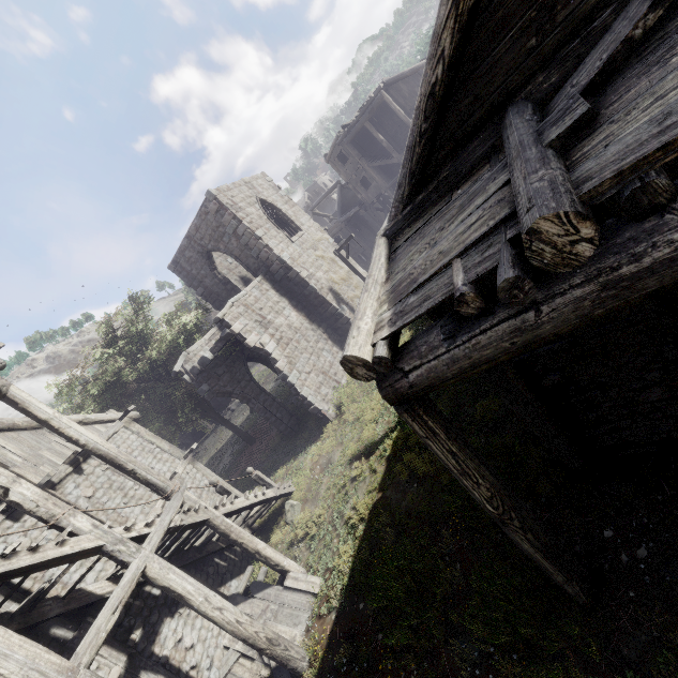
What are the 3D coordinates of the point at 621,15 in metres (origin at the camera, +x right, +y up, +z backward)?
(2.27, 2.61, -2.74)

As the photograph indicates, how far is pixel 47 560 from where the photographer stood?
5.88 metres

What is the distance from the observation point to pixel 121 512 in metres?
10.3

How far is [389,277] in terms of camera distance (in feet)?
14.4

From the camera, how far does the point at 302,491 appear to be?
13.7 m

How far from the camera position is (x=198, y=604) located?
23.3ft

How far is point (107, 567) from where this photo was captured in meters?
8.73

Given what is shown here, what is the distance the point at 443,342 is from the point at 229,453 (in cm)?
2406

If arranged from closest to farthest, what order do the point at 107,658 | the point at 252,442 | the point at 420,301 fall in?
the point at 420,301 → the point at 107,658 → the point at 252,442

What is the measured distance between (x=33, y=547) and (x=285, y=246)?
15.6 metres

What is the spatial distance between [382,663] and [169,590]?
441 centimetres

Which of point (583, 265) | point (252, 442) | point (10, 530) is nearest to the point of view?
point (583, 265)

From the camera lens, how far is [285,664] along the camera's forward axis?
24.6 ft

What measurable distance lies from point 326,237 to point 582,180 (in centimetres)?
2102

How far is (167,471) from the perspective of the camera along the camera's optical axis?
513 inches

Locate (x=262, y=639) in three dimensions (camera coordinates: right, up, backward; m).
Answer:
(-1.64, -6.47, -7.41)

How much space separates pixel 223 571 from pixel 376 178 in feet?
94.9

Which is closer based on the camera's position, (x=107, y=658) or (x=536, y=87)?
(x=536, y=87)

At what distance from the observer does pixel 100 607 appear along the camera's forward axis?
7.86 metres

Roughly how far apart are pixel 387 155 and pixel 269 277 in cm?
1875

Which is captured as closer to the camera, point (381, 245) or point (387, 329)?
point (387, 329)

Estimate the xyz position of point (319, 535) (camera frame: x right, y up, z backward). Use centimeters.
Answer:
(-60, -614, -1079)

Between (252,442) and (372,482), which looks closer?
(372,482)
